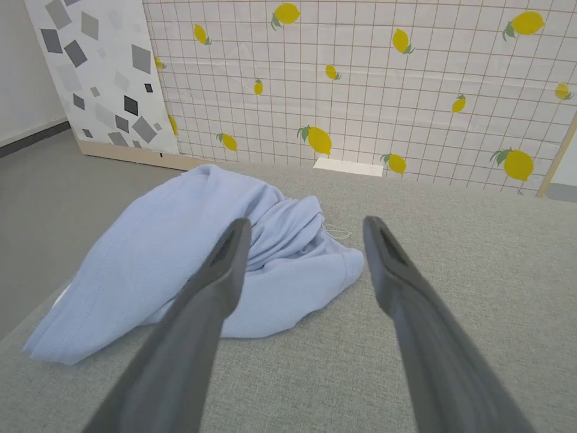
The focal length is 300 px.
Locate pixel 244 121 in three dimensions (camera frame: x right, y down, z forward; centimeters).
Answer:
(-15.2, -33.2, 101.8)

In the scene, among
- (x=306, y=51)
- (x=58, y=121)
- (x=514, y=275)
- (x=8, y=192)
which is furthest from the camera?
(x=58, y=121)

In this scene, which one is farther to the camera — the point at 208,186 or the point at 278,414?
the point at 208,186

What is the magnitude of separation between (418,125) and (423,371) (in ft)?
3.00

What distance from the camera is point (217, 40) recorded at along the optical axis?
0.88 metres

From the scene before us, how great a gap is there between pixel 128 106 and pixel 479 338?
51.12 inches

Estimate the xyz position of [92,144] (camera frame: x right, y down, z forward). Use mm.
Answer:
(-885, -329, 1320)

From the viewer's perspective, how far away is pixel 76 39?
1.02 metres

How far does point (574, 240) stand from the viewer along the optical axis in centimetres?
31.3

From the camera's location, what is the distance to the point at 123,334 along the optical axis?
0.23m

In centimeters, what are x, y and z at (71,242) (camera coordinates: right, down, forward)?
(-68.4, 8.2, 92.8)

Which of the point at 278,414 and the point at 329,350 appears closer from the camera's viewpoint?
the point at 278,414

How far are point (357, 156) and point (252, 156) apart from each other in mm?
387

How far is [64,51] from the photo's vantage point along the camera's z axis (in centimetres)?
106.8

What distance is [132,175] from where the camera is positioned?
49.60 inches

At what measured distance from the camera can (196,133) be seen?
1.11m

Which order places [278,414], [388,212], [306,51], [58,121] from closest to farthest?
[278,414]
[388,212]
[306,51]
[58,121]

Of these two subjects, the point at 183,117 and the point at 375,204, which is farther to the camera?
the point at 183,117

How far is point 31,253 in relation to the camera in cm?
89.5

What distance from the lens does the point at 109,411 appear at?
5.3cm

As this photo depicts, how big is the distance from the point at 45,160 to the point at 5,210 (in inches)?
17.75

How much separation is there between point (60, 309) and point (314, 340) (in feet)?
0.62

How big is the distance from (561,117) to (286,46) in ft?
2.52
